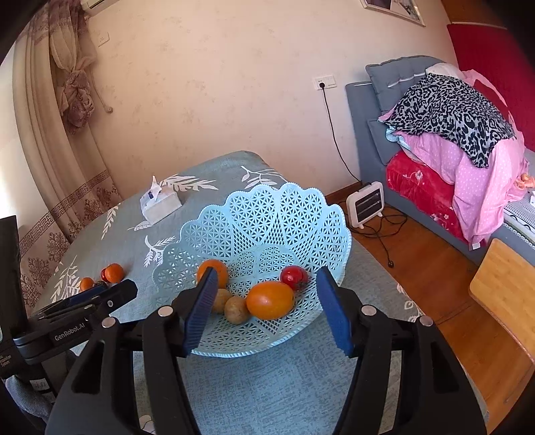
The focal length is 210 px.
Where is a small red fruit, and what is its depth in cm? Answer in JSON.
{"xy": [292, 275], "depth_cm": 18.7}
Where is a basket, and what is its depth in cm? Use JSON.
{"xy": [264, 230], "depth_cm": 27.2}
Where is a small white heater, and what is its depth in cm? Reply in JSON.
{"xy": [364, 204], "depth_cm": 121.1}
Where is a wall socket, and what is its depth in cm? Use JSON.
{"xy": [329, 82], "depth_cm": 114.8}
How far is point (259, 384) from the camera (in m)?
0.125
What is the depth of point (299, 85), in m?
1.119
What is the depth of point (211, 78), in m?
0.969
